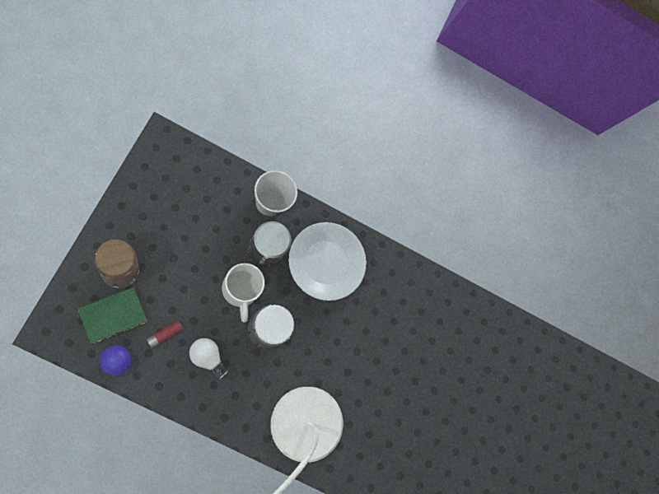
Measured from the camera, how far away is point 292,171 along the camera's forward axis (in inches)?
87.22

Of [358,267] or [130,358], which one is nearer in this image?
[130,358]

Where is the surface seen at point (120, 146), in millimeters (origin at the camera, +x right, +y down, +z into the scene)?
(-658, -318, 2098)

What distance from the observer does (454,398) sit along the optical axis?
4.765 feet

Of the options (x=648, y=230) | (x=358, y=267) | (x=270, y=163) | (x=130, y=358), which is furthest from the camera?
(x=648, y=230)

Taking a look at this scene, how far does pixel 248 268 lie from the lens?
1357 mm

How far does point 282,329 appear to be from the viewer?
1.287 meters

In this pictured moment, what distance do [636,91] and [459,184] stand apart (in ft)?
2.140

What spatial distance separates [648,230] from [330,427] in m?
1.709

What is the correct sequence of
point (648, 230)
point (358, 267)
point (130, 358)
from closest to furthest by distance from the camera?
point (130, 358) → point (358, 267) → point (648, 230)

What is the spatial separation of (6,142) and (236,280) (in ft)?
3.536

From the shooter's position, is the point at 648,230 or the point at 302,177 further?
the point at 648,230

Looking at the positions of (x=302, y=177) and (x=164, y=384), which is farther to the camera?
(x=302, y=177)

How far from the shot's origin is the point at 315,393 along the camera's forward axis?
136.6 cm

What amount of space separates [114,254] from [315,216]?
0.446 m

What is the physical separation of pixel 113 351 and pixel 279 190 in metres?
0.473

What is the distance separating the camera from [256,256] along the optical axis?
1350 mm

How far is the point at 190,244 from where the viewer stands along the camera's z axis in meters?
1.384

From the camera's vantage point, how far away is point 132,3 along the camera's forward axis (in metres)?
2.200

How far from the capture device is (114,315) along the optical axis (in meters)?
1.298

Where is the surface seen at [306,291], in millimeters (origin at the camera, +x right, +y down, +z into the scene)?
(-49, 94, 1399)

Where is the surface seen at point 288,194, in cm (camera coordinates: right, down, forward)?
(-8.6, -11.1, 140.9)

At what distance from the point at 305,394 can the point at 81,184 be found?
1105 mm
